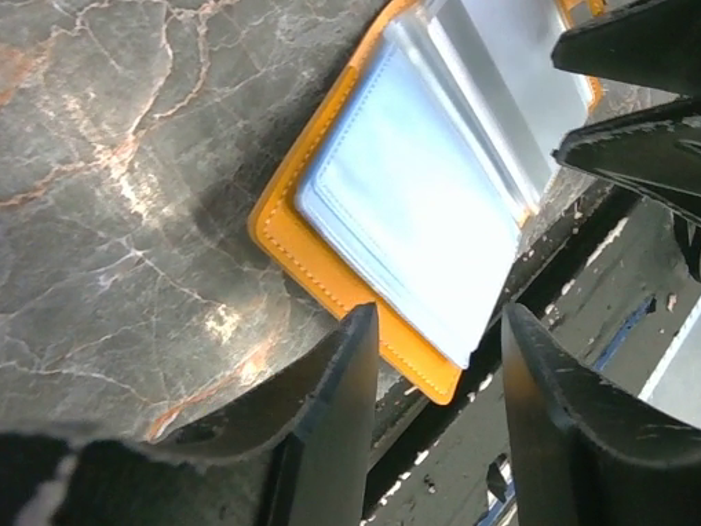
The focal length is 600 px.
Query: If you stretched a string from the spot at pixel x=69, y=358 straight to the spot at pixel x=609, y=148, how long would it be?
[a] 8 cm [b] 15 cm
Result: b
Query: What's farther from the viewpoint: the spot at pixel x=513, y=17 or the spot at pixel x=311, y=143?
[a] the spot at pixel x=311, y=143 [b] the spot at pixel x=513, y=17
Result: b
Query: Camera-wise, the spot at pixel x=7, y=15 or the spot at pixel x=609, y=148, which is closer?
[a] the spot at pixel x=7, y=15 [b] the spot at pixel x=609, y=148
Result: a
Query: What's the distance from my viewpoint to the spot at pixel x=149, y=413?
[a] 30 cm [b] 16 cm
Result: b
Query: Estimate, in the real 3D scene, the distance from the spot at pixel x=149, y=413 to the spot at pixel x=7, y=15.
[a] 5 cm [b] 9 cm
Result: b
Query: Next, the distance between the spot at pixel x=513, y=17 and the spot at pixel x=311, y=143.
[a] 5 cm [b] 9 cm
Result: b
Query: How far away from the viewer does the spot at pixel x=167, y=204 sit?
[a] 47 cm [b] 27 cm [c] 15 cm
Result: c
